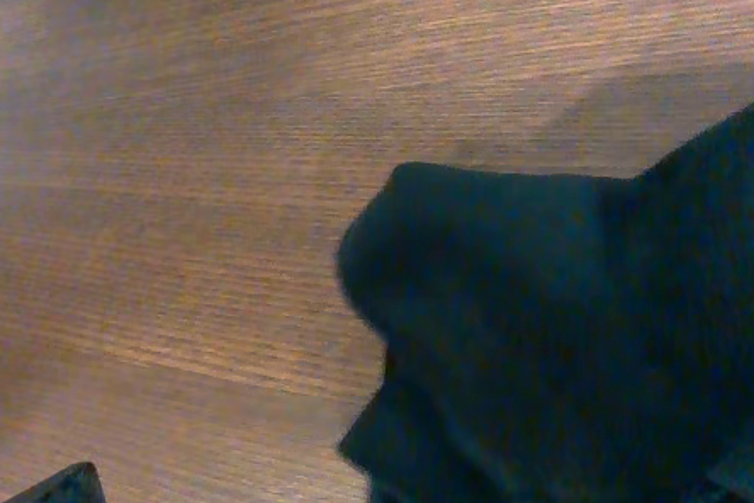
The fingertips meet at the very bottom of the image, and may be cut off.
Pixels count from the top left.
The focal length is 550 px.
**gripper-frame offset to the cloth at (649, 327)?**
6.0 centimeters right, 1.4 centimeters up, 3.3 centimeters forward

